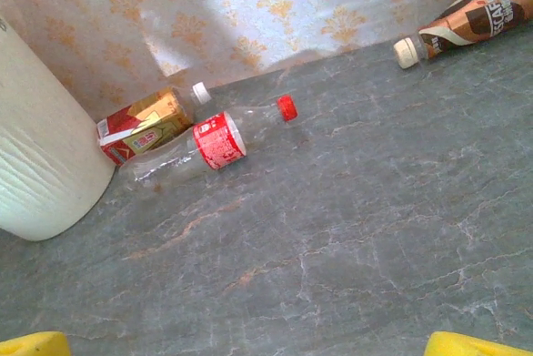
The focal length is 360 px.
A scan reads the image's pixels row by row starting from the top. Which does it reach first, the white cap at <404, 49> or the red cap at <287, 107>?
the white cap

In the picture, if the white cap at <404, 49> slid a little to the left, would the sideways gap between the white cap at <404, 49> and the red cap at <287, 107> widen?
no

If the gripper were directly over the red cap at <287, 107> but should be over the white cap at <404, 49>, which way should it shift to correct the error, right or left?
right

